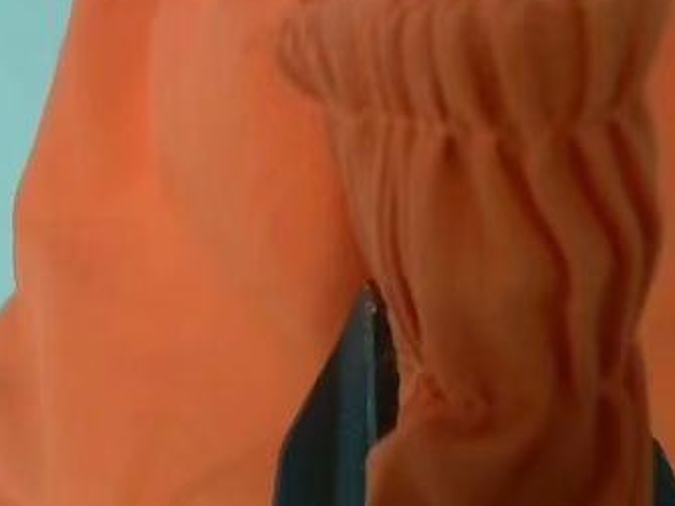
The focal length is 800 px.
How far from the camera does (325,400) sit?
73 millimetres

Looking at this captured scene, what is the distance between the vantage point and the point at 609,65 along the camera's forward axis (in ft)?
0.23

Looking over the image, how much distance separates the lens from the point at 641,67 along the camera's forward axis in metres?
0.07

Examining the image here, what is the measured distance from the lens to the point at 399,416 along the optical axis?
70mm

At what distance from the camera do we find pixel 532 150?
7.1cm

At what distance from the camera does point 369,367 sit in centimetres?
7.4

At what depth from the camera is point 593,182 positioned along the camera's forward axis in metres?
0.07

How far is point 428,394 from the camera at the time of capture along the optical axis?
0.229 ft

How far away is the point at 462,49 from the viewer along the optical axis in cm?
7.2
